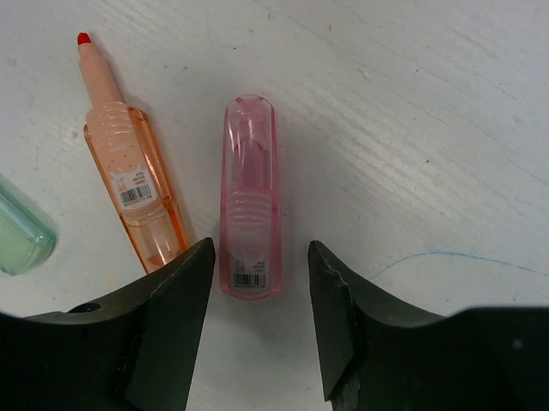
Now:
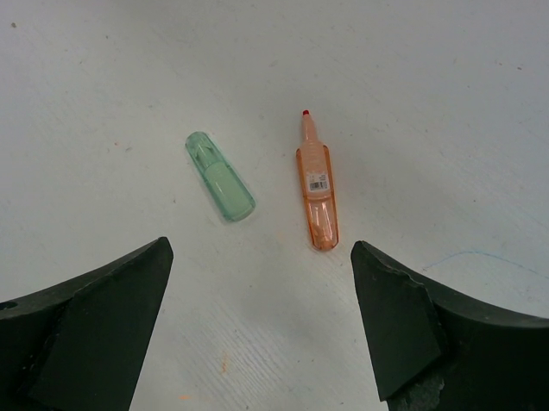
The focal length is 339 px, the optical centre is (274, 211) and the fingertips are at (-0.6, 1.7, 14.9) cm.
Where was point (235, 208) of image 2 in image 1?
[11, 260]
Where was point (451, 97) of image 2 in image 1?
out of view
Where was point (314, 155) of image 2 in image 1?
[114, 136]
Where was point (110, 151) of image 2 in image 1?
out of view
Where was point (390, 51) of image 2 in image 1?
out of view
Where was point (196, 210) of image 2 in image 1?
out of view
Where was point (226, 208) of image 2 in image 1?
[1, 260]
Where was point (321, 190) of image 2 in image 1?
[142, 204]
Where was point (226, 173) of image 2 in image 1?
out of view
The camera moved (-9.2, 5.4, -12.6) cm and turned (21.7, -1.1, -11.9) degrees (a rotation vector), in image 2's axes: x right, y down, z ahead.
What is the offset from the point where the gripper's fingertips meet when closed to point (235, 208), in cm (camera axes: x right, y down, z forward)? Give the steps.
Match in image 1: (11, 260)
Lens distortion: small
Corrected for the turn = (11, 260) rotated by (-21.7, 1.1, 11.9) degrees = (-24, 339)
Shift in x = -24 − 235 = -259 px
Pixels from centre = -24 − 274 = -298 px
Depth = (focal length × move right − pixels from centre × move ahead) ÷ shift = (339 × (-9.2) − (-298) × (-12.6)) ÷ (-259) = (-3118.8 − 3754.8) ÷ (-259) = -6873.6 ÷ (-259) = 26.5 cm
Right of the camera = (x − centre x) × depth ÷ focal length = (235 − 274) × 26.5 ÷ 339 = -3.0 cm
Down from the camera = (y − centre y) × depth ÷ focal length = (208 − 211) × 26.5 ÷ 339 = -0.2 cm
From the fingertips = (right, down, depth) − fingertips = (-3.0, -0.2, 26.5) − (-0.6, 1.7, 14.9) = (-2.4, -1.9, 11.6) cm
Between the fingers? no
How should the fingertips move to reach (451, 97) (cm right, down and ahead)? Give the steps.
Match in image 1: out of view, so can't triangulate
Depth ≈ 28.2 cm
Right of the camera = (x − centre x) × depth ÷ focal length = (451 − 274) × 28.2 ÷ 339 = 14.7 cm
Down from the camera = (y − centre y) × depth ÷ focal length = (97 − 211) × 28.2 ÷ 339 = -9.5 cm
From the fingertips = (right, down, depth) − fingertips = (14.7, -9.5, 28.2) − (-0.6, 1.7, 14.9) = (15.3, -11.2, 13.3) cm
Between the fingers? no
